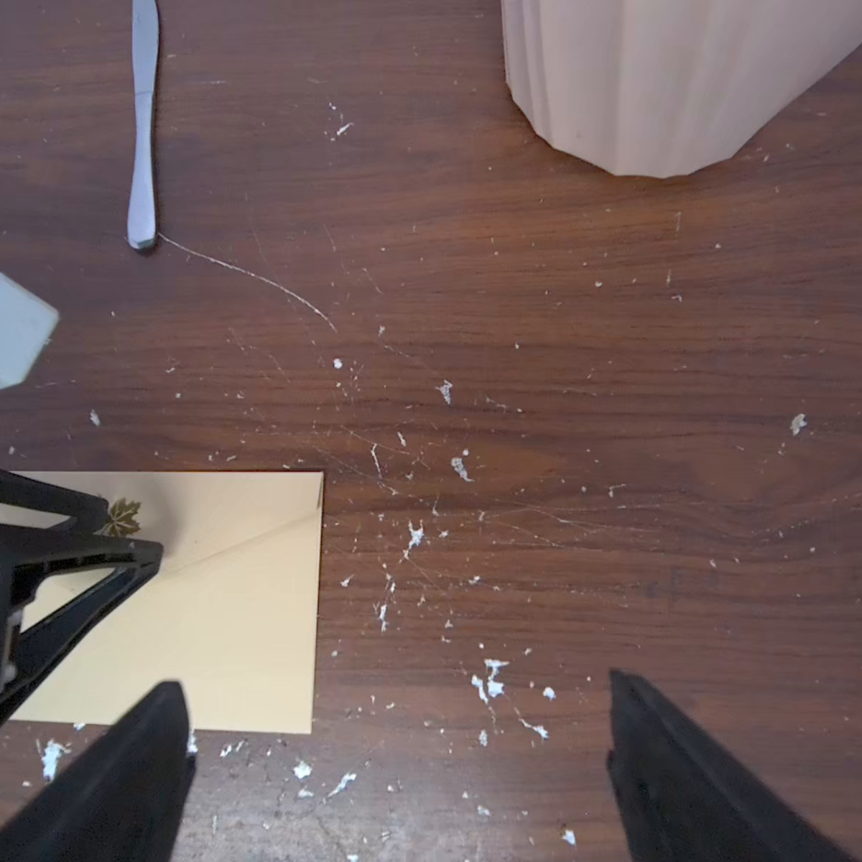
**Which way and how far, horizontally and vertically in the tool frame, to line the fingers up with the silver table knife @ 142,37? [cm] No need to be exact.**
Move the gripper 17 cm left and 17 cm up.

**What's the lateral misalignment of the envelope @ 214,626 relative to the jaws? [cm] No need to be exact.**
Probably 8 cm left.

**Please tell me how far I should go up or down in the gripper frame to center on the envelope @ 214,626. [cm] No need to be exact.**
The up/down offset of the envelope @ 214,626 from the tool axis, in the gripper's frame, is 10 cm down.

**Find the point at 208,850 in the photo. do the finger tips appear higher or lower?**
In the photo, the finger tips appear higher than the point at 208,850.

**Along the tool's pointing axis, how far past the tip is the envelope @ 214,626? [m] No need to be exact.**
Around 0.11 m to go.

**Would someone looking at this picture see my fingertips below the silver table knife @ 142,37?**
Yes.

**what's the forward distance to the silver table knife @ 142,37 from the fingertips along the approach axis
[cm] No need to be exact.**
Estimated 38 cm.

